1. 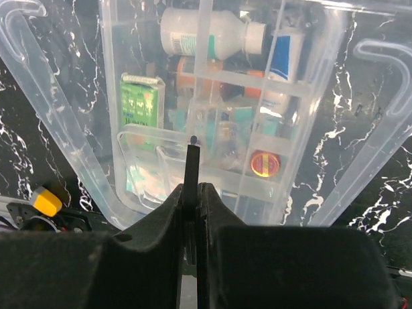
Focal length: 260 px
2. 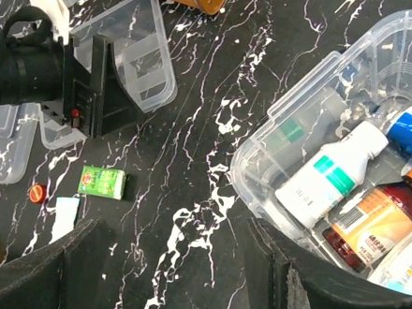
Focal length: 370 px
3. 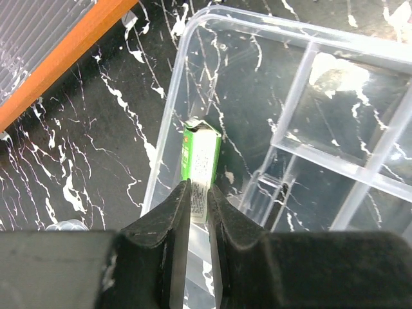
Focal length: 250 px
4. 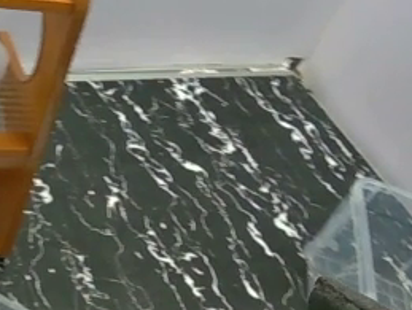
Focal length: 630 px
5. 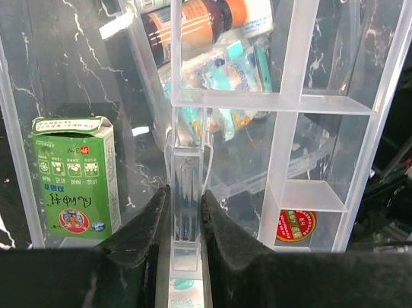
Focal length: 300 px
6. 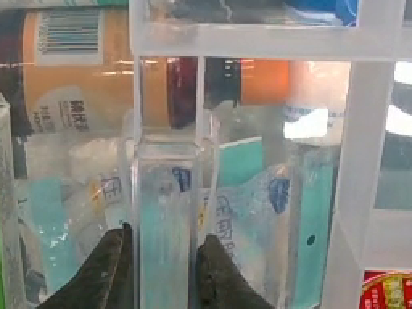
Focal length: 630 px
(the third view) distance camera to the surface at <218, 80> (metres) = 0.17
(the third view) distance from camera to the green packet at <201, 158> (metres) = 0.14
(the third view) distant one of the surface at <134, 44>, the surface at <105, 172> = surface at <105, 172>
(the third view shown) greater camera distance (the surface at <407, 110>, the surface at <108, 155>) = surface at <108, 155>
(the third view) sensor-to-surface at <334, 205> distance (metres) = 0.15
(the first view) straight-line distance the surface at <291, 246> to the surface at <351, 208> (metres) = 0.37
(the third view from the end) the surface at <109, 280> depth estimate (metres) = 0.63
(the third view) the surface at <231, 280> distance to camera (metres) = 0.06
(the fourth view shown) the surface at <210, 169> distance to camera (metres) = 0.82
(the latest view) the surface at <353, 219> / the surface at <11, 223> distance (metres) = 0.08
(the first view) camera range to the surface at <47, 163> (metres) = 0.46
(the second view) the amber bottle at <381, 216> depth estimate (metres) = 0.29
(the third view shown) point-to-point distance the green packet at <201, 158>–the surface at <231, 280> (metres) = 0.09
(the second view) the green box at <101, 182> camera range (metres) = 0.43
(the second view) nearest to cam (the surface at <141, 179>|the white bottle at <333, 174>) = white bottle at <333, 174>
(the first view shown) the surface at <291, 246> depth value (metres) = 0.03
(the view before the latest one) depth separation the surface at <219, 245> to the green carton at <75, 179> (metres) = 0.09
